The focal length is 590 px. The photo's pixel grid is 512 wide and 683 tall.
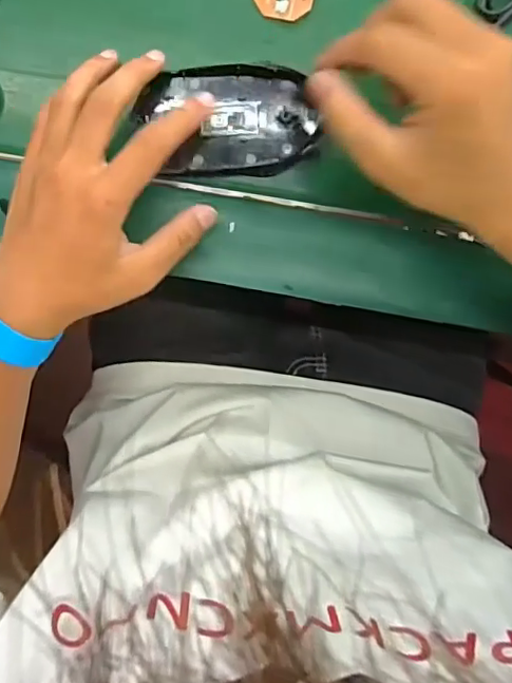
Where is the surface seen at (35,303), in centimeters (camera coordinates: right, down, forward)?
(-11.5, -2.0, 29.7)

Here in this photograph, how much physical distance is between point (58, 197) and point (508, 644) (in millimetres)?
335

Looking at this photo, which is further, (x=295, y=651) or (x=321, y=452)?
(x=321, y=452)

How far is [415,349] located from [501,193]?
0.30m

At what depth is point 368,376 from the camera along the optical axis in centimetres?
58.5

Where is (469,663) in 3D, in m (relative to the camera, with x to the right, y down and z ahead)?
(0.108, 0.162, 0.364)

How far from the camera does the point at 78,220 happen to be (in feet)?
0.93

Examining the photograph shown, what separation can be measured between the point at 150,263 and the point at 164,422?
20.3 cm

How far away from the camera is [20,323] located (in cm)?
30.0

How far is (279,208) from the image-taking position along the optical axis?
13.97 inches

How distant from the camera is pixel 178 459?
0.48 m

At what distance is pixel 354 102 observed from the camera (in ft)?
0.88

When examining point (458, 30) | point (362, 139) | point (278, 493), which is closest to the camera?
point (458, 30)

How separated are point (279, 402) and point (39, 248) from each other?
0.787 feet

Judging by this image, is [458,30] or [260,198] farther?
[260,198]

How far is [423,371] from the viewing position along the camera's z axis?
563mm

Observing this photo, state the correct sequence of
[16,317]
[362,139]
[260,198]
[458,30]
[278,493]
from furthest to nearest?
[278,493] → [260,198] → [16,317] → [362,139] → [458,30]

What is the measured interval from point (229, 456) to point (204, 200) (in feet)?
0.70

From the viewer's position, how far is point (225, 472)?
1.548 feet

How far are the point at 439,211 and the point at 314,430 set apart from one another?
0.24 metres

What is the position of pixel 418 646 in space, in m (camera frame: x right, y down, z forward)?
(0.083, 0.158, 0.368)

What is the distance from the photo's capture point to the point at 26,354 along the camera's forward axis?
31.0cm

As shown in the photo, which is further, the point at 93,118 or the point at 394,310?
the point at 394,310
